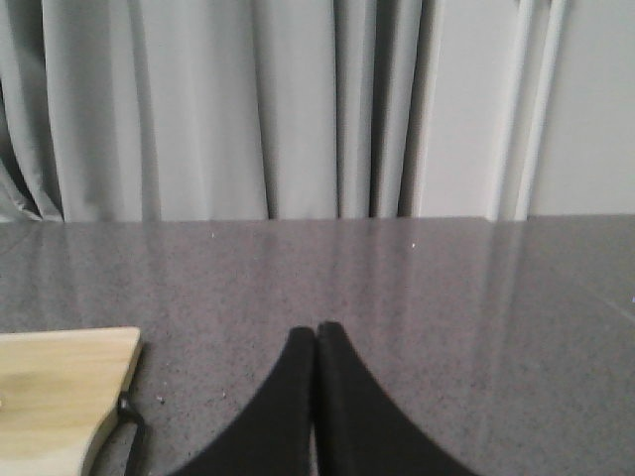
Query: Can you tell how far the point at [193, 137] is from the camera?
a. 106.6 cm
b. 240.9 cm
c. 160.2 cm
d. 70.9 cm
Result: d
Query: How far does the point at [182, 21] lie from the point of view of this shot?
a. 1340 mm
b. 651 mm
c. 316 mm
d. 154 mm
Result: b
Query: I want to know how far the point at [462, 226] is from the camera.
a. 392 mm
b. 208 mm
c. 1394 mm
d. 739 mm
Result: d
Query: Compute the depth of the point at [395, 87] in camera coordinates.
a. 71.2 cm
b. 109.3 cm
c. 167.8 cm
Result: a
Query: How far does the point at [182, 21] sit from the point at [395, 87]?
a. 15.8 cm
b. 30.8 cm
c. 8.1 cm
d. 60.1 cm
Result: b
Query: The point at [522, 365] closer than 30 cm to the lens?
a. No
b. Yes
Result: a
